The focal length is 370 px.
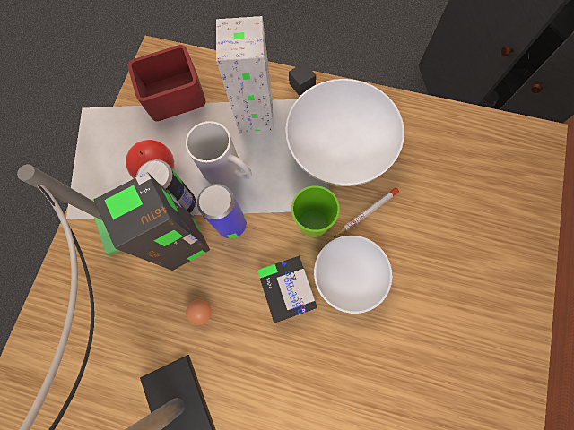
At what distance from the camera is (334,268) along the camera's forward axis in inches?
24.16

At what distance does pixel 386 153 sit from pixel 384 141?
2.5 cm

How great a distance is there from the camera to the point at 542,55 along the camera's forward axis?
1.348m

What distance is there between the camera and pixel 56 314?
611 millimetres

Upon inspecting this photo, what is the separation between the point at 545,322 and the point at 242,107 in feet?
1.969

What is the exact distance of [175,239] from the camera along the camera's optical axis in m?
0.504

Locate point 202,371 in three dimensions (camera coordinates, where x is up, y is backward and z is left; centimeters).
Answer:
(-24.7, -58.0, 13.4)

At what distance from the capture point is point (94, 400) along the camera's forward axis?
57.3cm

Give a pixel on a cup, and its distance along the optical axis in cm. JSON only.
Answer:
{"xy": [315, 210], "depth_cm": 64.2}

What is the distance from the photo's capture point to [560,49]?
3.080ft

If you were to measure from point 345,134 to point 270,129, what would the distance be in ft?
0.462

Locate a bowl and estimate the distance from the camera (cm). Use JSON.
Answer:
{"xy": [352, 274], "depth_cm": 61.0}

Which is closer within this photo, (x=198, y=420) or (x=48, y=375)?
(x=48, y=375)

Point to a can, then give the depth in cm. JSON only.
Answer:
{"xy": [221, 210], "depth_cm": 51.0}

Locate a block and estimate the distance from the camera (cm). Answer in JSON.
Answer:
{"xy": [301, 78], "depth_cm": 67.9}

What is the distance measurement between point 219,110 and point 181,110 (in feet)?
0.232

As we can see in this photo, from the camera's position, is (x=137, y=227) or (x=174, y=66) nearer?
(x=137, y=227)

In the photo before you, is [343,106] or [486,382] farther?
[343,106]

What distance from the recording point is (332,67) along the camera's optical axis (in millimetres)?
1720

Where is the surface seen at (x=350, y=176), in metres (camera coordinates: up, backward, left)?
(0.069, -0.648, -0.112)

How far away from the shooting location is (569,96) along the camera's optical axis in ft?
3.374
